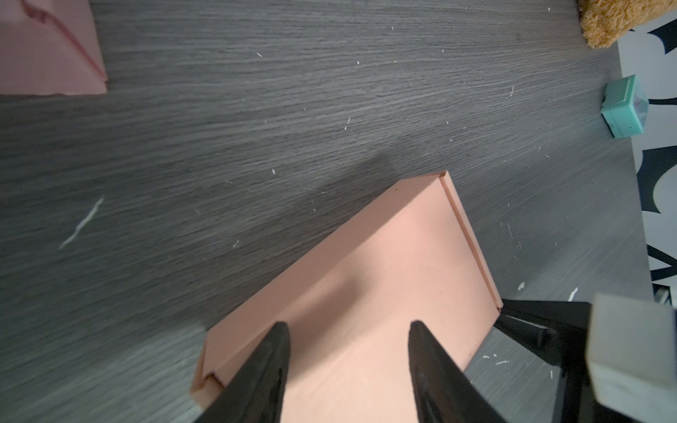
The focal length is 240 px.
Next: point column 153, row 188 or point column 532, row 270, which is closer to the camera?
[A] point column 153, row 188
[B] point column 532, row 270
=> A
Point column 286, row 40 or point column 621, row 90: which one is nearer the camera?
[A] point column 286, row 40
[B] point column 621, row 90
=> A
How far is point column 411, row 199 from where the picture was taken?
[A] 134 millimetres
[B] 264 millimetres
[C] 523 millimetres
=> A
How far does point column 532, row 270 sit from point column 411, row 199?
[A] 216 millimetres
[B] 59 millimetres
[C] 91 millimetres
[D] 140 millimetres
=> A
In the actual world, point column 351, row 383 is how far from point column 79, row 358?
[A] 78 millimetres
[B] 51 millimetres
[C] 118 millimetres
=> C
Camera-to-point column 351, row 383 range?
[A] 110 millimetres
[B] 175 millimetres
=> A
